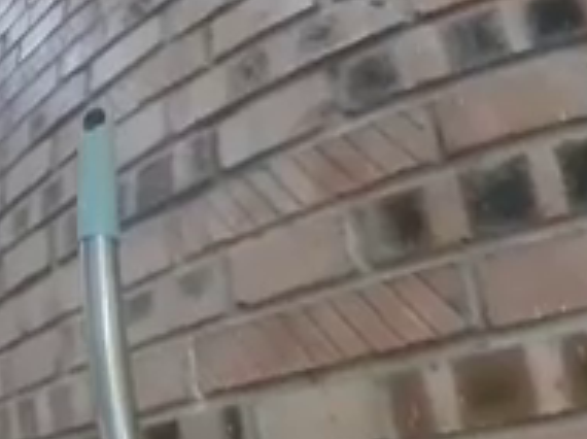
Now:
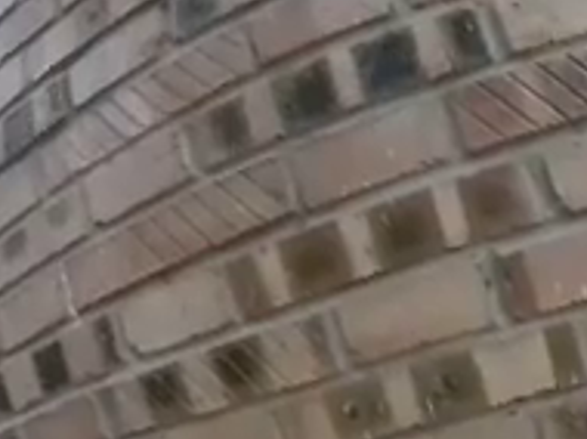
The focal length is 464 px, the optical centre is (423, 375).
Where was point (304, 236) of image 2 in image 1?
[484, 357]
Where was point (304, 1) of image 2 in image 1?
[499, 86]
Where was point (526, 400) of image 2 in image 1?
out of view
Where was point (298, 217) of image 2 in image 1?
[479, 335]
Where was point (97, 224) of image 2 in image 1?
[238, 303]
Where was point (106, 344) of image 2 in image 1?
[233, 436]
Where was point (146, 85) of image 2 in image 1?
[309, 157]
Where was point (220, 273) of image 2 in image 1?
[380, 384]
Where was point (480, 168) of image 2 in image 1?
out of view
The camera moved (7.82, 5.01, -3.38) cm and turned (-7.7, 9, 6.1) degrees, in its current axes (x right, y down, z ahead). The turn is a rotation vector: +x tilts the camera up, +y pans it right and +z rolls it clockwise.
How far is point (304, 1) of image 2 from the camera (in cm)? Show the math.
Same point in image 1: (499, 86)
Lens distortion: too large to triangulate
Depth ≈ 30.1 cm
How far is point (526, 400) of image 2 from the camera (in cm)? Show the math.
Same point in image 1: out of view, so can't triangulate
Depth ≈ 33.5 cm
